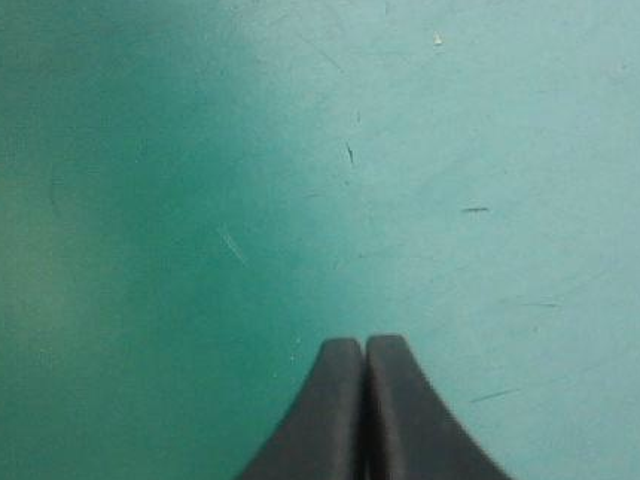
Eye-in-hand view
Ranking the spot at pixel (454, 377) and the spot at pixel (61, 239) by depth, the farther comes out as the spot at pixel (61, 239).
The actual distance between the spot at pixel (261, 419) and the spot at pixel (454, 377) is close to 59 mm.
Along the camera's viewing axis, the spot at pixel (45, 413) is 238 mm out.
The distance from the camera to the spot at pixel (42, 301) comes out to 253 mm.
